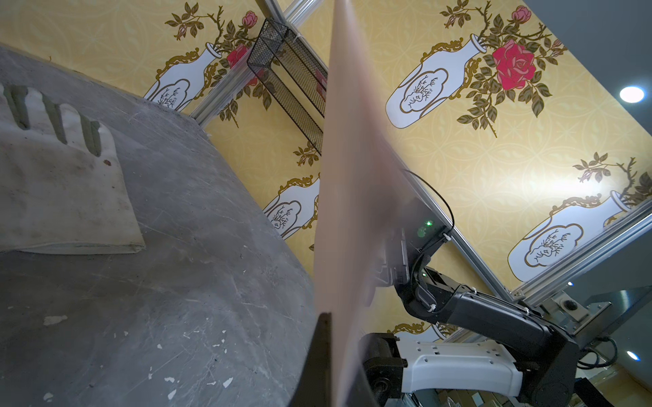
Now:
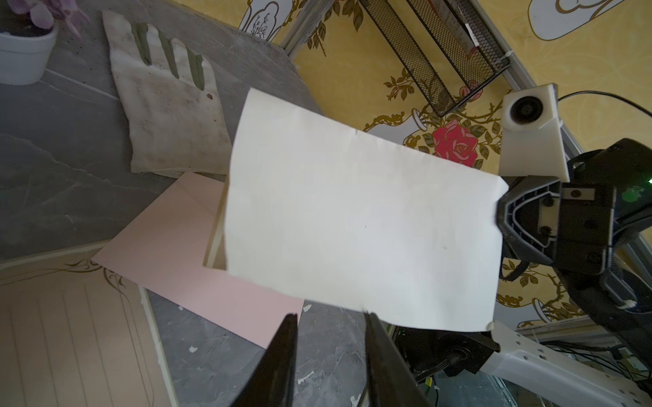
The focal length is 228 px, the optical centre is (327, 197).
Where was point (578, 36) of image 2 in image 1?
[415, 127]
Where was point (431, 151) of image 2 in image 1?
hidden
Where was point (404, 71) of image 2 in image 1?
[309, 143]
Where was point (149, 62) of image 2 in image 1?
[26, 126]
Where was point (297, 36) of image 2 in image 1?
[208, 109]
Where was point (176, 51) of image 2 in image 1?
[65, 116]
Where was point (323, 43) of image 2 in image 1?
[236, 117]
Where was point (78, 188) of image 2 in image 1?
out of view
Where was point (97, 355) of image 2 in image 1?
out of view
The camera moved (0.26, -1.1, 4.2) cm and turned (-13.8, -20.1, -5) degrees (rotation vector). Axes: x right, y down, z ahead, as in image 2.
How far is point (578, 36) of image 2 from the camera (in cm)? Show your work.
Same point in image 1: (415, 127)
Lens distortion: small, but non-square pixels can throw off triangulation
Depth ≈ 45.2 cm
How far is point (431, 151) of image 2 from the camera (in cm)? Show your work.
Same point in image 1: hidden, so can't triangulate
Depth ≈ 62.4 cm
